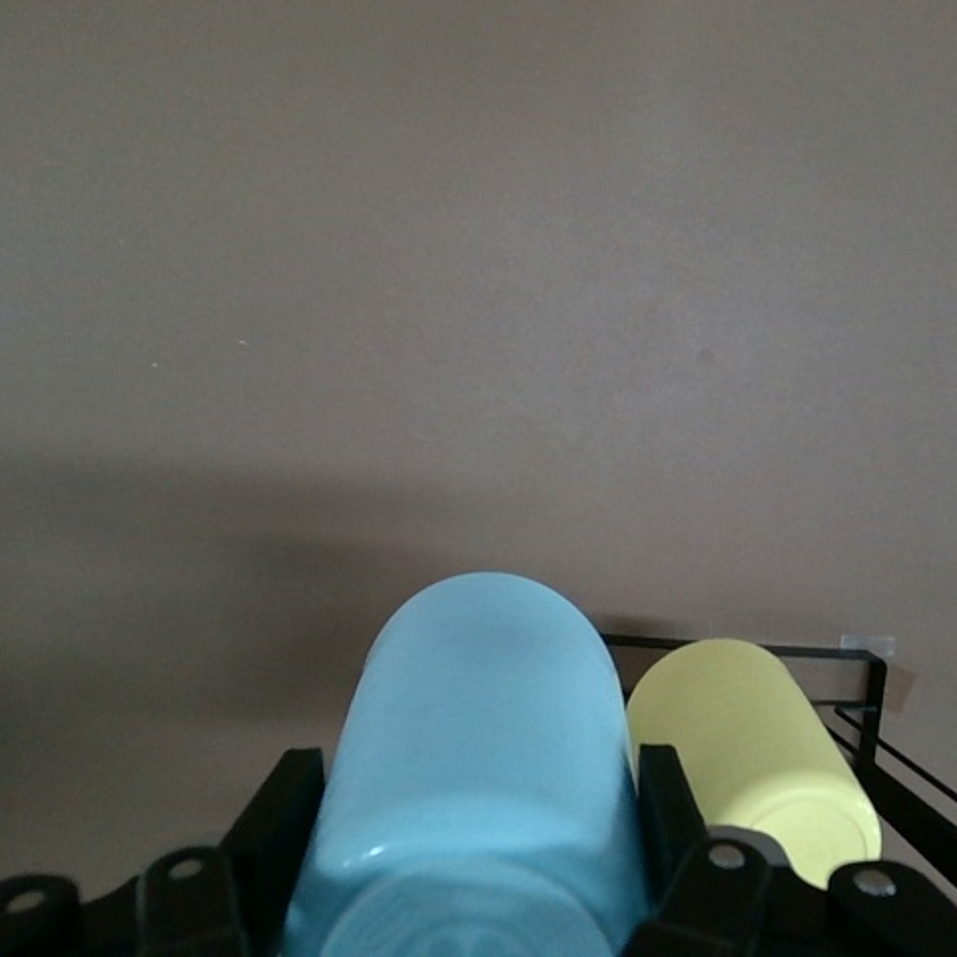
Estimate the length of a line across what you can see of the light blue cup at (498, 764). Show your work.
Physical span ≈ 5.4 cm
Edge pixels: (333, 764), (627, 764)
Span in the image = 627 - 333 = 294 px
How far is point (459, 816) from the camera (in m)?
0.117
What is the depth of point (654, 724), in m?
0.275
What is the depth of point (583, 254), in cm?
36.8
